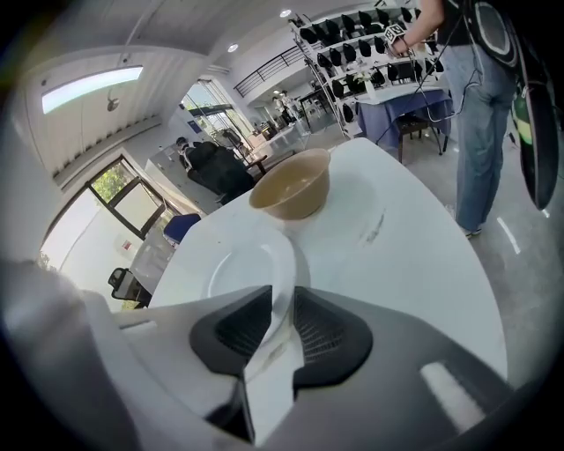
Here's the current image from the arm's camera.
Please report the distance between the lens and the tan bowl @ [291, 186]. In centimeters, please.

That's 20.6 centimeters.

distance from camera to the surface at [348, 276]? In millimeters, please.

I'd say 96 millimeters.

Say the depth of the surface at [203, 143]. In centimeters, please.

Roughly 114.2 centimeters from the viewpoint.

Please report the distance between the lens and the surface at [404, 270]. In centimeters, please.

The depth is 7.3 centimeters.

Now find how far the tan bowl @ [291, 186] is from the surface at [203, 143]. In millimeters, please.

About 1483 millimeters, straight-line.

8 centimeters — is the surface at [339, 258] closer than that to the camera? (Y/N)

N

